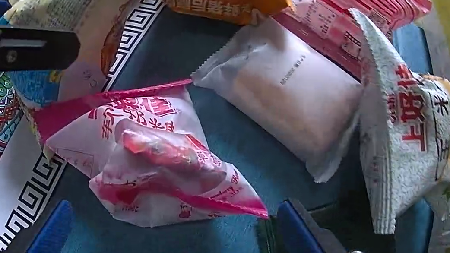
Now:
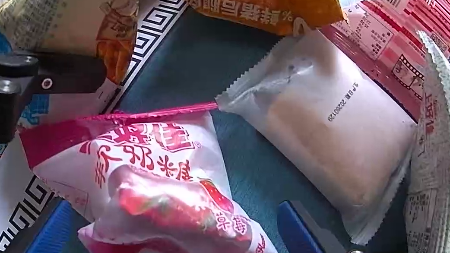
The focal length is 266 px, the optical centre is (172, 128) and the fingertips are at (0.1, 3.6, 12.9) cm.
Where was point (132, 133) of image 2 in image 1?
[127, 104]
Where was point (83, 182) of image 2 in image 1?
[90, 144]
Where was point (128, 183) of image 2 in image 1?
[129, 129]
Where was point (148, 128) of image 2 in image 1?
[139, 100]
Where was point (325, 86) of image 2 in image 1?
[278, 59]
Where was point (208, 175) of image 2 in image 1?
[189, 133]
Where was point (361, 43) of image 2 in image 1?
[311, 26]
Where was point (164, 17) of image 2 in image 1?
[144, 16]
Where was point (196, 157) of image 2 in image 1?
[178, 121]
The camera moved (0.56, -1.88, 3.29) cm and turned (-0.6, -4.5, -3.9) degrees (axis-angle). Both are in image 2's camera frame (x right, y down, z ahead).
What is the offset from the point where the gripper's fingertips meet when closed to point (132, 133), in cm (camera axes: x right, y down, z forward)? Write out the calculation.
In image 1: (127, 104)
Lens distortion: small
With the camera's turn undone = (127, 104) rotated by (0.6, 4.5, 3.9) degrees = (150, 99)
Disparity in y = 99 - 133 = -34 px
Pixels from centre = 99 - 128 = -29 px
Depth = (focal length * move down - pixels from centre * move ahead) / disparity = (266 * (-1.88) - (-29) * 3.29) / (-34) = (-500.08 - (-95.41)) / (-34) = -404.67 / (-34) = 11.9 cm
Right of the camera = (x - centre x) * depth / focal length = (132 - 172) * 11.9 / 266 = -1.8 cm
Down from the camera = (y - centre y) * depth / focal length = (133 - 128) * 11.9 / 266 = 0.2 cm
From the fingertips = (right, down, depth) - fingertips = (-1.8, 0.2, 11.9) - (0.1, 3.6, 12.9) = (-1.9, -3.4, -1.0) cm
Between the fingers? no
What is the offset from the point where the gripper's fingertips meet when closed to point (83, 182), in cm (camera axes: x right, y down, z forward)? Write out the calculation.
In image 1: (90, 144)
Lens distortion: small
With the camera's turn undone = (90, 144) rotated by (0.6, 4.5, 3.9) degrees = (112, 136)
Disparity in y = 136 - 182 = -46 px
Pixels from centre = 136 - 128 = 8 px
Depth = (focal length * move down - pixels from centre * move ahead) / disparity = (266 * (-1.88) - 8 * 3.29) / (-46) = (-500.08 - 26.32) / (-46) = -526.4 / (-46) = 11.4 cm
Right of the camera: about -4.0 cm
Down from the camera: about 2.5 cm
From the fingertips = (right, down, depth) - fingertips = (-4.0, 2.5, 11.4) - (0.1, 3.6, 12.9) = (-4.1, -1.1, -1.5) cm
Between the fingers? maybe
